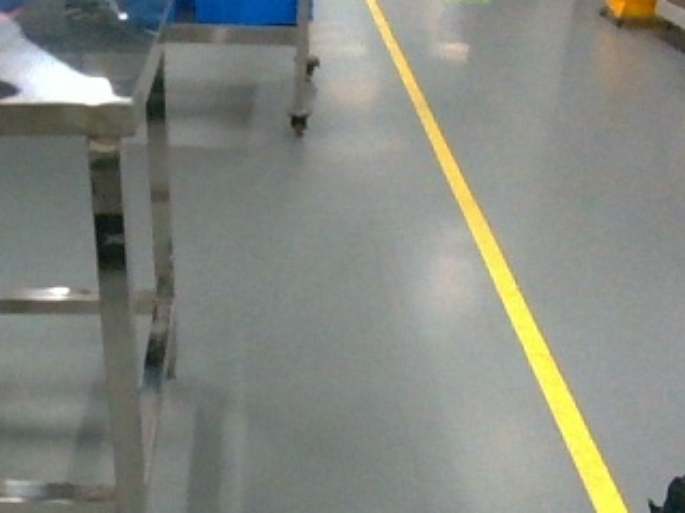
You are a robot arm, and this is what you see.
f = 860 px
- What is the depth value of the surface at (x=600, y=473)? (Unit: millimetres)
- 1638 millimetres.
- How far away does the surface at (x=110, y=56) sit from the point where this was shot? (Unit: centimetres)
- 109.1 centimetres.
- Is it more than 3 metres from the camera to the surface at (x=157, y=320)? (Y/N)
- N.
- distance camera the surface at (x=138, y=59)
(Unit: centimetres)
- 108.4 centimetres.
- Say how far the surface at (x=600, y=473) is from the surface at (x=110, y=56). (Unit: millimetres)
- 1147 millimetres.
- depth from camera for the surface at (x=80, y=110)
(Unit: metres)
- 0.921 metres.
